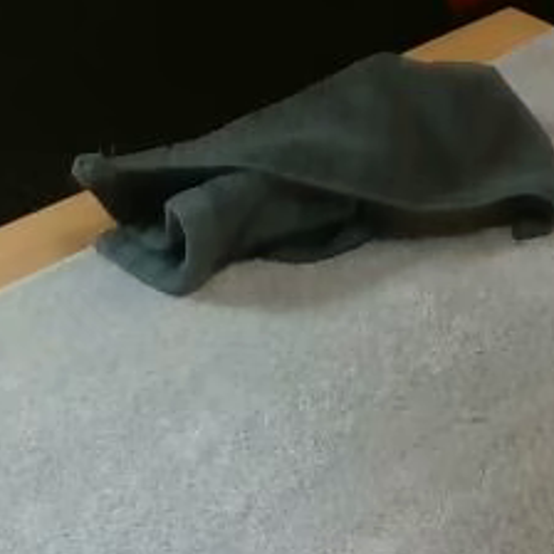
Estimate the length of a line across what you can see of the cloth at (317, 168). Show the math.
Real size ~ 22.5 cm
Edges: (105, 203), (542, 131)
Size in pixels = sqrt((542 - 105)**2 + (203 - 131)**2) = 443 px
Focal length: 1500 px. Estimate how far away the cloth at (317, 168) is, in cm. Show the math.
Distance = focal length * real size / size in pixels = 1500 * 22.5 / 443 = 76.2 cm
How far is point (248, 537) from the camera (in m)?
0.59
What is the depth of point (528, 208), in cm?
75.6
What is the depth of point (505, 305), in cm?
69.9
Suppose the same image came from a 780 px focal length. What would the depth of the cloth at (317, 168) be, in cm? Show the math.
Distance = focal length * real size / size in pixels = 780 * 22.5 / 443 = 39.6 cm
